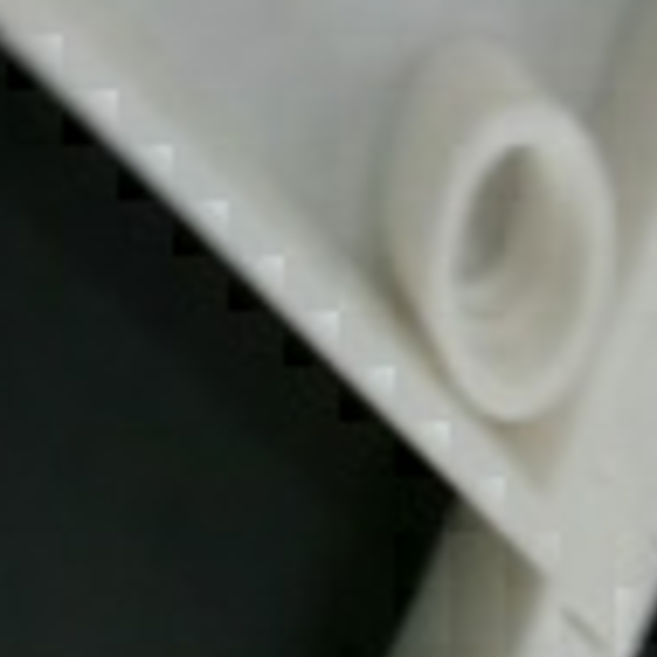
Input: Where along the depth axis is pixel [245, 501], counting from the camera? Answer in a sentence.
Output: It's roughly 21.1 centimeters from the lens.
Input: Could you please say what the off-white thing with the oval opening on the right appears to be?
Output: It appears to be a short, hollow tube or socket, though I can't be sure what it's for.
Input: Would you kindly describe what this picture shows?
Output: It is a blurry close-up of an off-white part with a short hollow tube set between its angled edges, next to a very dark area at the lower left.
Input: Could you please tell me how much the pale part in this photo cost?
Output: I'm sorry, but I can't tell its price from a photo.
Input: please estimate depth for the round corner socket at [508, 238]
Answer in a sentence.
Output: I'd estimate 20.3 centimeters.
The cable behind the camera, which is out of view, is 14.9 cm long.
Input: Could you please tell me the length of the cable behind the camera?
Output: 14.9 cm
